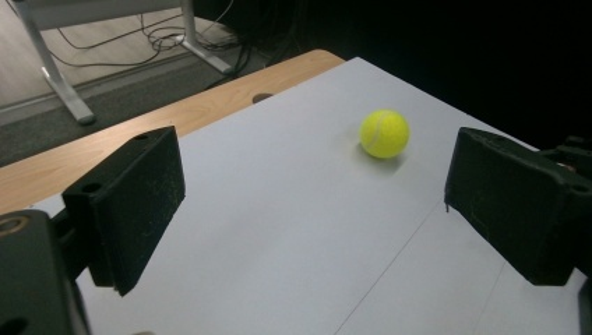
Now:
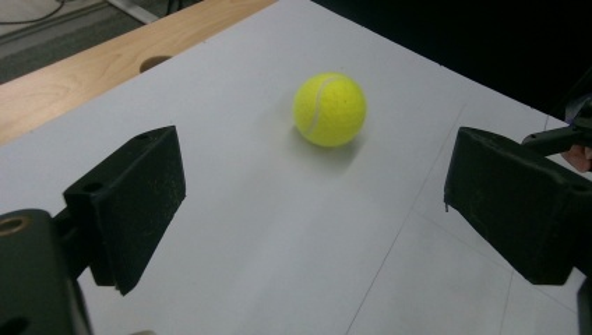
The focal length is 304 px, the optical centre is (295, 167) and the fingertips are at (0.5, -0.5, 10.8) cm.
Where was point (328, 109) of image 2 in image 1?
[385, 131]
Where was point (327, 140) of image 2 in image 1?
[381, 152]
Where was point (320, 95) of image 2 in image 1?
[380, 122]
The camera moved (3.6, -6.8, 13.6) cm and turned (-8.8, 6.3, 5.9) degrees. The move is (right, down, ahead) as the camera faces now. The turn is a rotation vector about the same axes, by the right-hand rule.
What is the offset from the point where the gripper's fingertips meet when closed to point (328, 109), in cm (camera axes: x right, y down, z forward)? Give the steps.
Same point in image 1: (385, 131)
Lens distortion: small
Without the rotation = (385, 131) rotated by (8.8, -6.3, -5.9) degrees = (345, 76)
Disparity in y = 76 - 109 = -33 px
Pixels from centre = 76 - 167 = -91 px
Depth = (focal length · move down - pixels from centre · move ahead) / disparity = (304 · (-6.8) - (-91) · 13.6) / (-33) = (-2067.2 - (-1237.6)) / (-33) = -829.6 / (-33) = 25.1 cm
Right of the camera = (x - centre x) · depth / focal length = (328 - 295) · 25.1 / 304 = 2.7 cm
Down from the camera = (y - centre y) · depth / focal length = (109 - 167) · 25.1 / 304 = -4.8 cm
From the fingertips = (right, down, depth) - fingertips = (2.7, -4.8, 25.1) - (0.5, -0.5, 10.8) = (2.2, -4.3, 14.3) cm
Between the fingers? no
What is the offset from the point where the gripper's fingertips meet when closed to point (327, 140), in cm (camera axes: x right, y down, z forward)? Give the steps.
Same point in image 1: (381, 152)
Lens distortion: small
Without the rotation = (381, 152) rotated by (8.8, -6.3, -5.9) degrees = (343, 98)
Disparity in y = 98 - 140 = -42 px
Pixels from centre = 98 - 167 = -69 px
Depth = (focal length · move down - pixels from centre · move ahead) / disparity = (304 · (-6.8) - (-69) · 13.6) / (-42) = (-2067.2 - (-938.4)) / (-42) = -1128.8 / (-42) = 26.9 cm
Right of the camera = (x - centre x) · depth / focal length = (327 - 295) · 26.9 / 304 = 2.8 cm
Down from the camera = (y - centre y) · depth / focal length = (140 - 167) · 26.9 / 304 = -2.4 cm
From the fingertips = (right, down, depth) - fingertips = (2.8, -2.4, 26.9) - (0.5, -0.5, 10.8) = (2.3, -1.9, 16.1) cm
Between the fingers? no
